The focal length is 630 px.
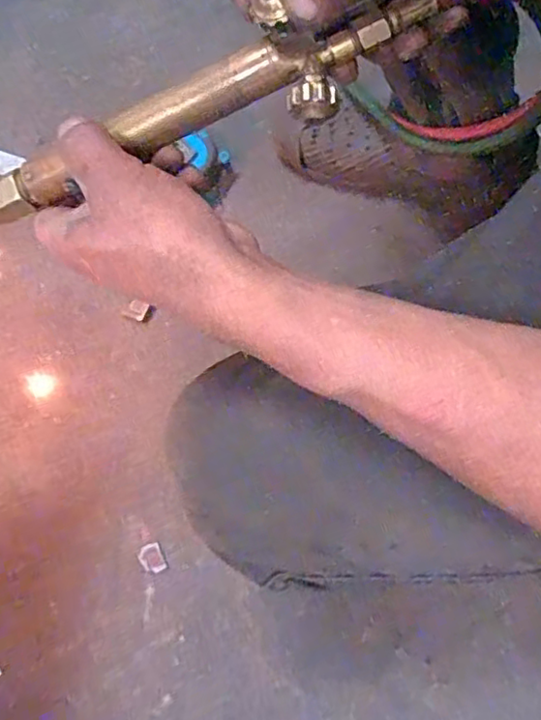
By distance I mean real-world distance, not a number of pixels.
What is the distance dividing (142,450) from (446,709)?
0.331 meters

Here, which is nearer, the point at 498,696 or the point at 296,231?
the point at 498,696

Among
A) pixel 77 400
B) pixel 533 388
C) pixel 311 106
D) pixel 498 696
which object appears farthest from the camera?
pixel 77 400

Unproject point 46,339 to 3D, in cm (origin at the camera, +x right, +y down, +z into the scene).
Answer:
(-22.3, -3.1, 65.1)

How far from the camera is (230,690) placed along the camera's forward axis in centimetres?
57.7

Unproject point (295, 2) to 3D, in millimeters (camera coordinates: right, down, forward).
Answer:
(12, -169, 268)

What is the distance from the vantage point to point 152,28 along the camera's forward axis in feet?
2.510

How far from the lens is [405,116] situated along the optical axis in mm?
550

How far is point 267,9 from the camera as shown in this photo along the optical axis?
28.0 centimetres

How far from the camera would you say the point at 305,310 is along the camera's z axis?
0.929 feet

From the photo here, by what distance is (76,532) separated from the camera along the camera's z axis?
61.2 cm

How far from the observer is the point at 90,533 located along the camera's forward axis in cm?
61.0

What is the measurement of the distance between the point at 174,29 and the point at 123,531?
0.603 meters

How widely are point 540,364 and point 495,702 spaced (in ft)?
1.324

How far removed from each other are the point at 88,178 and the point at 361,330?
14.9 cm

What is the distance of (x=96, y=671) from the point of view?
0.583 metres

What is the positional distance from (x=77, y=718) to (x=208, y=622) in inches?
4.75

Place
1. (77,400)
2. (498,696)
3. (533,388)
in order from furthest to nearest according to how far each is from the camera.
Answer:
(77,400) > (498,696) > (533,388)

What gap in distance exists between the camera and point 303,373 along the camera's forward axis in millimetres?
288

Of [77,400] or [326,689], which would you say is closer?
[326,689]

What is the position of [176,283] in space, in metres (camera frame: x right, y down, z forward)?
(-0.042, -0.039, 0.289)

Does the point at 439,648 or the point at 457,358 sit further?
the point at 439,648

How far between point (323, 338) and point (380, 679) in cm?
39.5
